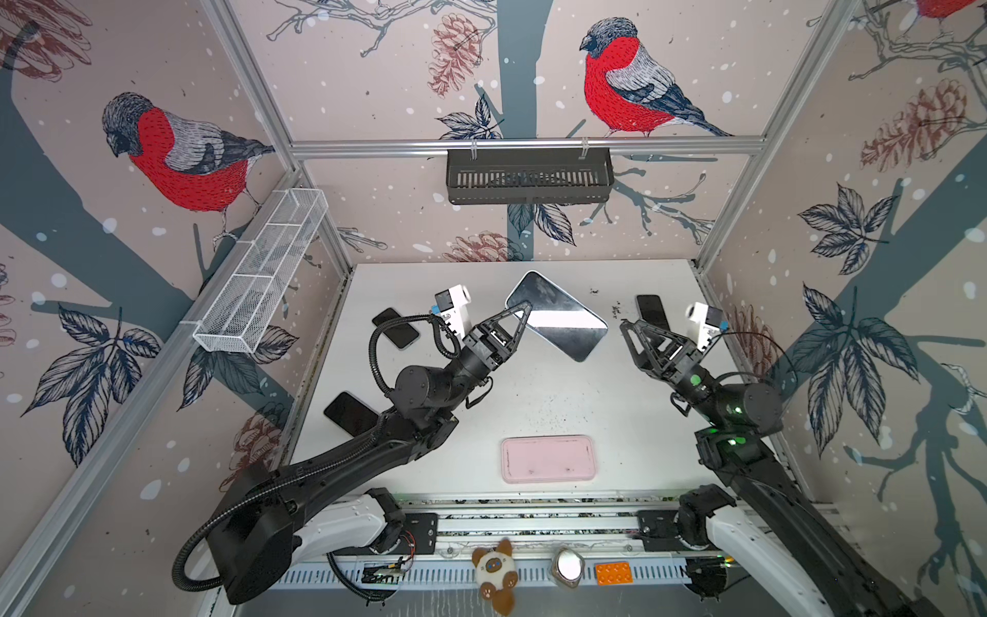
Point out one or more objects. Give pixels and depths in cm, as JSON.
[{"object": "brown white plush toy", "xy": [496, 576], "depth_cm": 67.2}, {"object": "orange block", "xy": [613, 573], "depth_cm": 69.3}, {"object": "pink phone case", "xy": [537, 458], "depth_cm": 81.8}]
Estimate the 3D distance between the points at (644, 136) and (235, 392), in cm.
114.2
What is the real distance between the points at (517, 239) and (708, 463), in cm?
83.9
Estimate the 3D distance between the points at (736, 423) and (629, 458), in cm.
36.4
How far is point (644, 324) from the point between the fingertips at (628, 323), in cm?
4.0
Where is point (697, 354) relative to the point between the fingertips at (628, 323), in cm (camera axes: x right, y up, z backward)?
8.3, -4.2, 5.7
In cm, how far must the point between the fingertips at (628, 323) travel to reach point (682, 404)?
15.2
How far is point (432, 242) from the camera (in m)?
1.243
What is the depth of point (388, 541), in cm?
65.8
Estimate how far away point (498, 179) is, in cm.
110.0
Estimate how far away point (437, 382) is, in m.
0.515
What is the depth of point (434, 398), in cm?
51.1
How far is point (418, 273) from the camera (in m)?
1.262
